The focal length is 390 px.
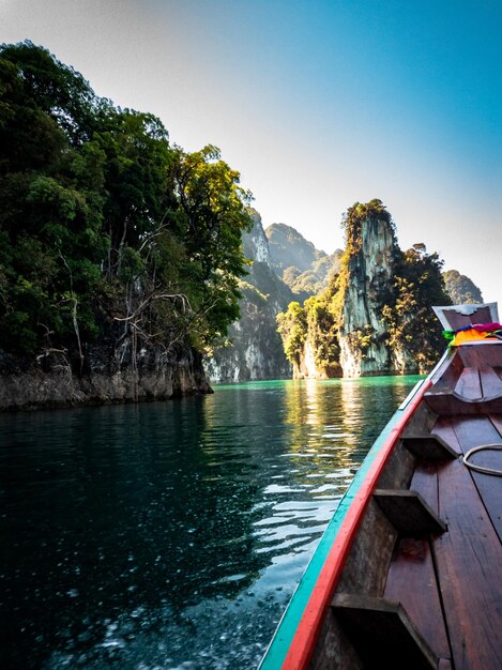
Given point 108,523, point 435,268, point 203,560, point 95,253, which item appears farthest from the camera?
point 435,268

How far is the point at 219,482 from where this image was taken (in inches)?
186

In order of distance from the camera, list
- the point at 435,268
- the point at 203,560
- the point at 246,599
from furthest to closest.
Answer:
the point at 435,268
the point at 203,560
the point at 246,599

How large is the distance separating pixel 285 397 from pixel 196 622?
60.4 feet

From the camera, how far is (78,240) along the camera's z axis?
627 inches

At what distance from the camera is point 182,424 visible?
10.0 meters

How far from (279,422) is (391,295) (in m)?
54.6

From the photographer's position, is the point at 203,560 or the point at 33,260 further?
the point at 33,260

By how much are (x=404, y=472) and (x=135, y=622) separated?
1.78 metres

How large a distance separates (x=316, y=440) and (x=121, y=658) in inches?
222

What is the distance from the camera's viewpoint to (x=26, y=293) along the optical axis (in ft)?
45.2

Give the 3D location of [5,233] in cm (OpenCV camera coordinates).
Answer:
(-855, -353, 1360)

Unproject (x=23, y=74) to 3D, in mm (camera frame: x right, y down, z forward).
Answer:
(-9771, -11170, 16719)

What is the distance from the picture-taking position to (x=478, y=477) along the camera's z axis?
2387mm

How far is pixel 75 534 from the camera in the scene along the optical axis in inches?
130

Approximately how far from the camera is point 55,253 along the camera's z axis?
48.6 feet

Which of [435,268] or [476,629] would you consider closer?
[476,629]

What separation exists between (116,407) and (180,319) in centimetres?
639

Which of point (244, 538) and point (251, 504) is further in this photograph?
point (251, 504)

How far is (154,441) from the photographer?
295 inches

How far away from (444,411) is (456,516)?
2040mm

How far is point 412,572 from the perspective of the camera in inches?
63.6

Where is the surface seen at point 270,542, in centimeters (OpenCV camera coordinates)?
(15, 161, 304)
